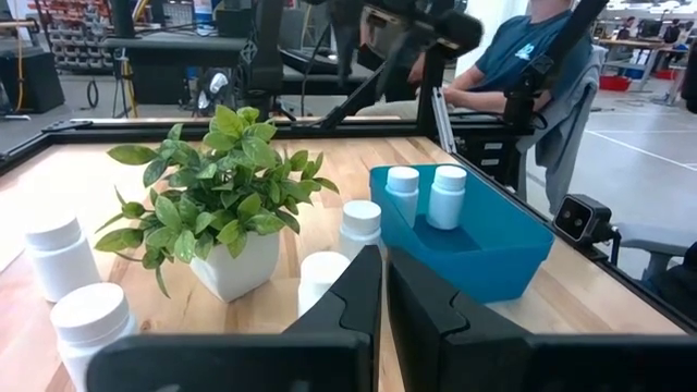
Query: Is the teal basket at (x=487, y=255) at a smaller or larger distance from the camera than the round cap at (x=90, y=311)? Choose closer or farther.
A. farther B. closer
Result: A.
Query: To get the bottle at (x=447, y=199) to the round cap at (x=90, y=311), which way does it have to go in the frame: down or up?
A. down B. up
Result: A.
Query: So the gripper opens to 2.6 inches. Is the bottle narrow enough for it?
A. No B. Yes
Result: B.
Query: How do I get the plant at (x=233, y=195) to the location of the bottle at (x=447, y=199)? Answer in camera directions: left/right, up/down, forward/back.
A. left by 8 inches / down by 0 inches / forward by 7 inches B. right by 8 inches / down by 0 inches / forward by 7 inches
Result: B.
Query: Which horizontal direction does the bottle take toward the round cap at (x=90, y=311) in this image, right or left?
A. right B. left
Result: B.
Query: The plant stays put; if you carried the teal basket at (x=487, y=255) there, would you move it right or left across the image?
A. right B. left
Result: B.
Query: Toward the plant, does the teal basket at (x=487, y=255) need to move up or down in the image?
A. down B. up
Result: B.
